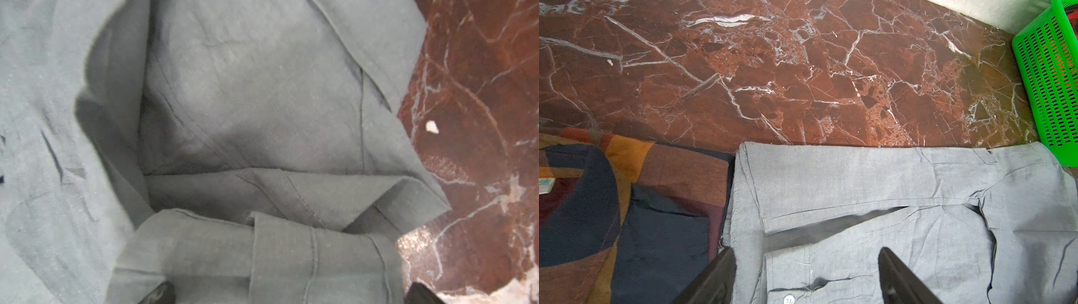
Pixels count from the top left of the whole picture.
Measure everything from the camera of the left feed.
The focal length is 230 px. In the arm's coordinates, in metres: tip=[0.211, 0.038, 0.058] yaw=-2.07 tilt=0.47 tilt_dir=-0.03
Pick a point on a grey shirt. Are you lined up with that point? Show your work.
Grey shirt: at (252, 94)
Where the gripper would land: (304, 242)
Error right in the picture ≈ -0.028 m
Error up in the picture ≈ 0.083 m
Picture right, in the arm's axes = (cos(yaw), sin(yaw)) = (cos(-2.07), sin(-2.07)) = (-0.479, -0.878)
Picture up, in the arm's axes = (-sin(yaw), cos(yaw)) = (0.878, -0.479)
Move = error right × picture right + error up × picture up = -0.028 × (-0.479, -0.878) + 0.083 × (0.878, -0.479) = (0.086, -0.015) m
New position = tip + move = (0.211, 0.038) + (0.086, -0.015) = (0.297, 0.023) m
Distance to move = √(0.086² + (-0.015)²) = 0.087 m
Lined up (within 0.02 m)? 0.087 ≥ 0.02, so no
